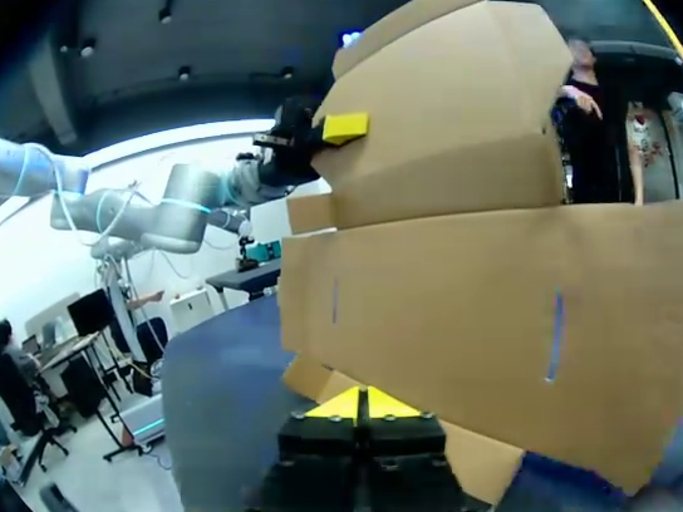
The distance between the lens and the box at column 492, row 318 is 11.9 centimeters.
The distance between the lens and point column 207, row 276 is 284.6 centimeters.
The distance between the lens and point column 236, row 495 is 12.1 centimeters.
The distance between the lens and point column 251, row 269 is 174.6 centimeters.
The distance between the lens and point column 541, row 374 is 8.9 centimeters.
